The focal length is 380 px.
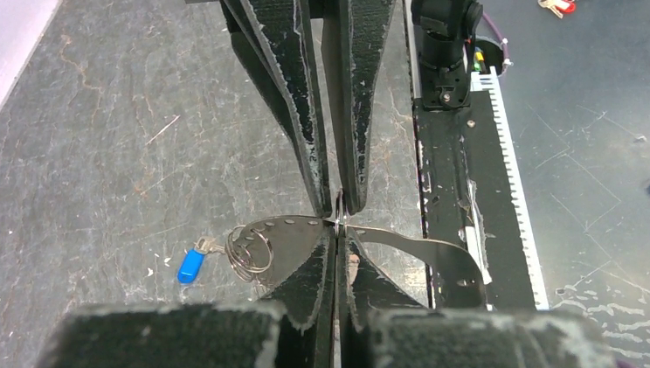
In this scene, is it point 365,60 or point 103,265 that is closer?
point 365,60

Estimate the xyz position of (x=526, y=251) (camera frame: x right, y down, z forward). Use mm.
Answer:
(240, 80, 437)

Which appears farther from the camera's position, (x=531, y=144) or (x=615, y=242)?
(x=531, y=144)

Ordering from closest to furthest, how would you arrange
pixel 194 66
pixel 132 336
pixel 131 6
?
pixel 132 336 < pixel 194 66 < pixel 131 6

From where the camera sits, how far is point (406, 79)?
590 millimetres

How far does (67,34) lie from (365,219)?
701 mm

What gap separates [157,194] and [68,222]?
0.130 meters

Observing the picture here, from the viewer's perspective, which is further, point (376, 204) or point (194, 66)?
point (194, 66)

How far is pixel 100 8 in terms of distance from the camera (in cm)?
78.6

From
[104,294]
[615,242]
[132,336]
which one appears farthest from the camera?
[104,294]

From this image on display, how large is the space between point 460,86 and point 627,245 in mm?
295

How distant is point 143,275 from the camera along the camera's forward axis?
0.492 meters

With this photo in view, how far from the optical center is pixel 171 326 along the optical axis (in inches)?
1.30

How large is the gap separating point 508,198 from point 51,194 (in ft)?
2.128

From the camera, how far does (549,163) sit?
1.596 feet

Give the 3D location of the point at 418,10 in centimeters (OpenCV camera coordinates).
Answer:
(12.2, -22.6, 48.8)

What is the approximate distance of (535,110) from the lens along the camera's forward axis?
0.529 meters

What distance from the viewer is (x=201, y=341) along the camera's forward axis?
0.032 metres

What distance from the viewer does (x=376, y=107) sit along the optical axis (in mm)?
571

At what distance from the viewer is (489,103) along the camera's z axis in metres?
0.542

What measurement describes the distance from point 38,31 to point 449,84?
2.608 ft

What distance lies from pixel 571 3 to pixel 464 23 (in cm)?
28.3

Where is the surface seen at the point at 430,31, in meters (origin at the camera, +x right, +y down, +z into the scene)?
(0.149, -0.215, 0.525)
